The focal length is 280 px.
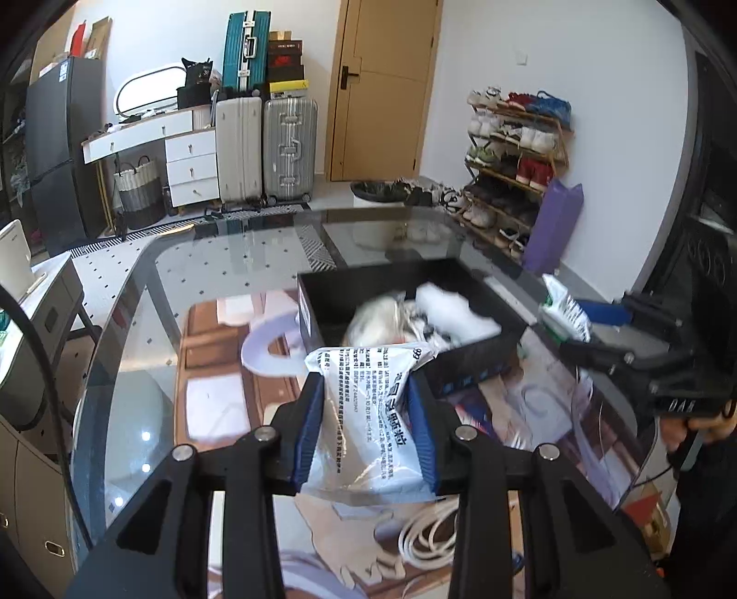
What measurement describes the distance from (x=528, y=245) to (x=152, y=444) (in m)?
1.646

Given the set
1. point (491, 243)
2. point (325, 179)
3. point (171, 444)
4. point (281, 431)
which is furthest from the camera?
point (325, 179)

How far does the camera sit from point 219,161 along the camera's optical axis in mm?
1420

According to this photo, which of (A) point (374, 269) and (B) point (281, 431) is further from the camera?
(A) point (374, 269)

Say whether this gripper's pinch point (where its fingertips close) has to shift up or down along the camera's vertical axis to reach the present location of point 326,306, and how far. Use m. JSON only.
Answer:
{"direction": "up", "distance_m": 0.035}

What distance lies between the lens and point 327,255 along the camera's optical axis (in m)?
0.438

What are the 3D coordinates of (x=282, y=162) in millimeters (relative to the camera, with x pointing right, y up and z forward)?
(-540, 913, 1581)

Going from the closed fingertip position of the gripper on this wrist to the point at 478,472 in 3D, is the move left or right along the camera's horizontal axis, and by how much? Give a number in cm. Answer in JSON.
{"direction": "right", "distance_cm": 2.9}

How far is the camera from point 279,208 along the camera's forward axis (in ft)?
5.588

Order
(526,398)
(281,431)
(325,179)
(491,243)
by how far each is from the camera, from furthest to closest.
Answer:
(325,179)
(491,243)
(526,398)
(281,431)

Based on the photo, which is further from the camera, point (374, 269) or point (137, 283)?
point (137, 283)

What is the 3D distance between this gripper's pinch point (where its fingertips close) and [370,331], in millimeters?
98

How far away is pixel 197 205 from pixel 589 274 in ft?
8.134

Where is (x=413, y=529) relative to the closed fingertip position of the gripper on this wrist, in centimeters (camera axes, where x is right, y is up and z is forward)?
(3.2, -11.7, 1.6)

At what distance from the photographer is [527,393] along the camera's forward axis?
24.9 centimetres

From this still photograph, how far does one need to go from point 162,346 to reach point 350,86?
93.08 inches

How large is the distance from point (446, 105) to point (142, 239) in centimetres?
249.6

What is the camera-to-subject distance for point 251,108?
1.286m

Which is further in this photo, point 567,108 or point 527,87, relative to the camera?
point 527,87

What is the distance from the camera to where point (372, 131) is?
210.3 centimetres

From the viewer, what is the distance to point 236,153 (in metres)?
1.439

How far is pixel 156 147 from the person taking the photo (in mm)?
1384

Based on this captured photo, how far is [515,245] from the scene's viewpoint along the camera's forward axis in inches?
58.08

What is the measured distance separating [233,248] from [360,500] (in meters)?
0.438

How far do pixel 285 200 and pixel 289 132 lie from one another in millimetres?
478

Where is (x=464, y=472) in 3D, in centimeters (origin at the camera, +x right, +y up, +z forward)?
(2.7, -4.6, 6.5)

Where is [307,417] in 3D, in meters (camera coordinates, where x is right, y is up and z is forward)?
(-0.020, -0.037, 0.088)
